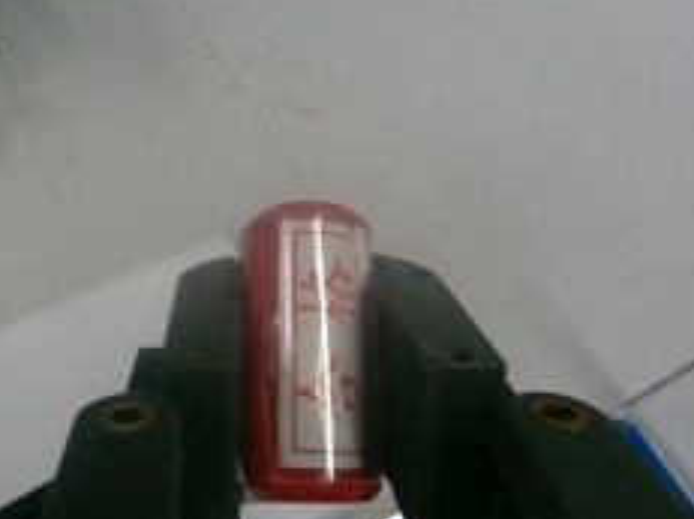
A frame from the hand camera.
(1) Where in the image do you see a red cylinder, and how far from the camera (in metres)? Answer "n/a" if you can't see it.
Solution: (310, 352), 0.09 meters
